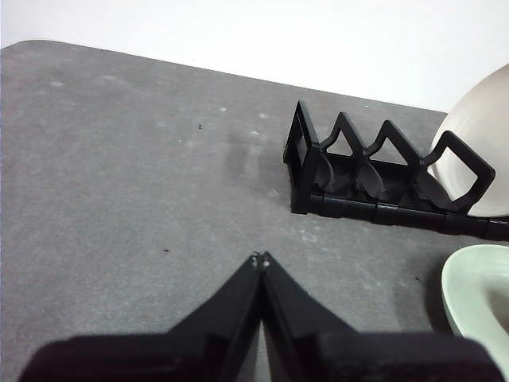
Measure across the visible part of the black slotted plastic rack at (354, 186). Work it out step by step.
Real size ≈ 22.2 cm
Edges: (284, 155), (490, 183)
Size in the image = √((490 − 284)² + (183 − 155)²) = 208 px
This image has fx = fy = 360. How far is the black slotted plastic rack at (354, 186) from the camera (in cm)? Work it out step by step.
Distance from the camera = focal length × real size / size in the image = 360 × 22.2 / 208 = 38.4 cm
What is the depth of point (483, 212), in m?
0.373
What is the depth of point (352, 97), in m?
0.749
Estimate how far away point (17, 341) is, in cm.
20.8
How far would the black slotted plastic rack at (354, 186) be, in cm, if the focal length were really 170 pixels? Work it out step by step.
Distance from the camera = focal length × real size / size in the image = 170 × 22.2 / 208 = 18.1 cm
